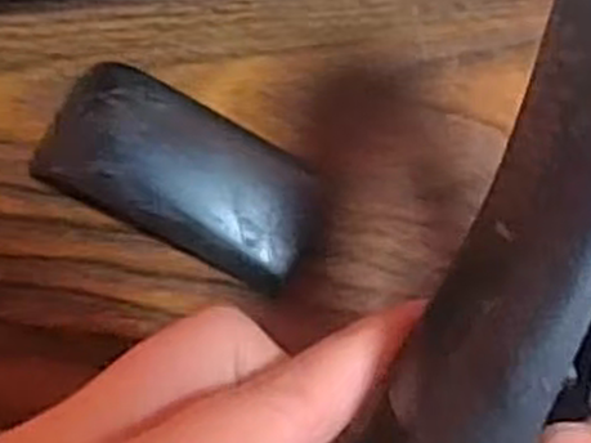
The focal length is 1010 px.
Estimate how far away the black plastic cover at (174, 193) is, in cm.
24.6
